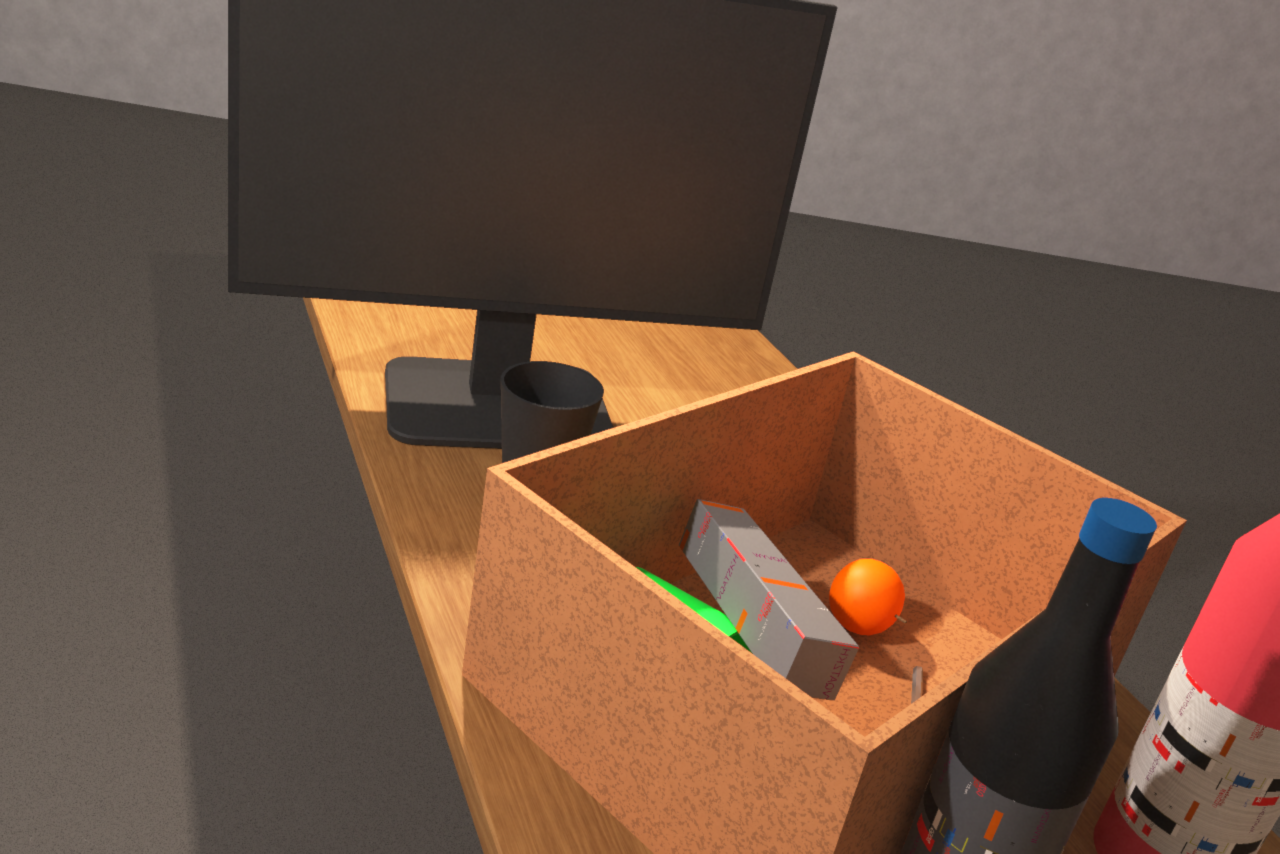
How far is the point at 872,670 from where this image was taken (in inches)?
35.19

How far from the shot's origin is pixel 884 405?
0.99 meters

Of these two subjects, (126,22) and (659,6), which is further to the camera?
(126,22)

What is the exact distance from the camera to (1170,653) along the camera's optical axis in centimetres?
221.0

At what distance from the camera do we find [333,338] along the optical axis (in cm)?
124.3

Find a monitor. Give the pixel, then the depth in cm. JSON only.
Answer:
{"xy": [516, 169], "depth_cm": 104.9}

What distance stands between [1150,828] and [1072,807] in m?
0.18

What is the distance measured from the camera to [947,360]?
331.3cm

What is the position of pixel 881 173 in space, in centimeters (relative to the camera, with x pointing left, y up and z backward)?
(-88.5, 92.9, -427.2)

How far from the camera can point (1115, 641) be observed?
0.85 m

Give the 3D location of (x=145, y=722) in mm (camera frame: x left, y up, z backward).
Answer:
(693, -414, -1634)

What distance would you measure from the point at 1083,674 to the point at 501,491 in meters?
0.35

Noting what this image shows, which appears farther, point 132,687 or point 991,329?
point 991,329

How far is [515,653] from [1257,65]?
4260mm

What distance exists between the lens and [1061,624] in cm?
56.2

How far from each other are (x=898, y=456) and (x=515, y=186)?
41.7 cm

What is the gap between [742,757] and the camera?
63.0cm

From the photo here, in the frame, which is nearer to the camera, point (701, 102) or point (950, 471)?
point (950, 471)
